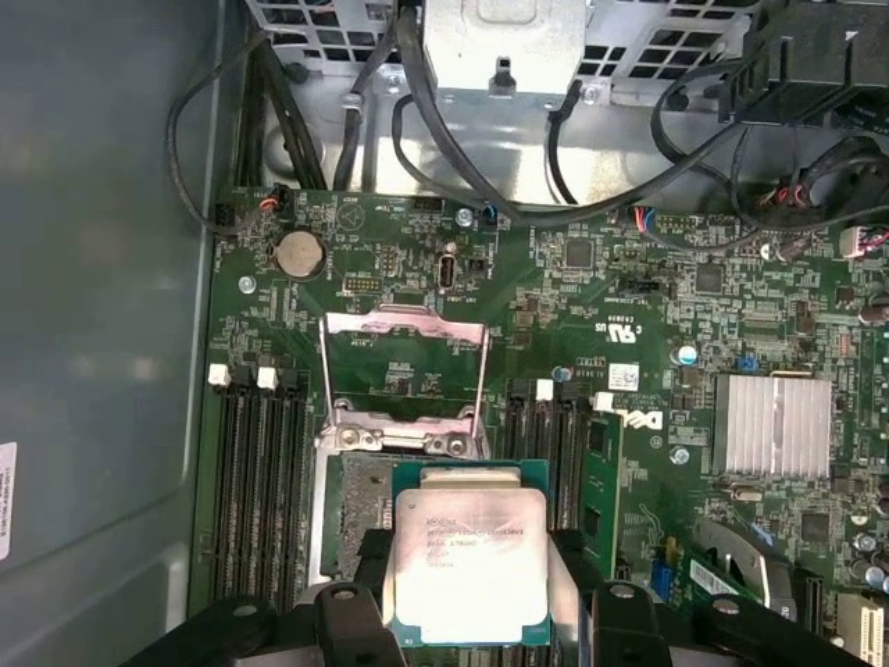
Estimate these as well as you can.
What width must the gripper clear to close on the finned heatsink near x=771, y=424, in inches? About 1.8 inches across.
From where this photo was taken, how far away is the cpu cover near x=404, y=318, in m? The camera is 0.242 meters from the cpu cover near x=404, y=318.
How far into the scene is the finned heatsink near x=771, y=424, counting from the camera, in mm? Roughly 228 millimeters from the viewpoint.
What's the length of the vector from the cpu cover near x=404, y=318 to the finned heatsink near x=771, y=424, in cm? approx 16.1 centimeters
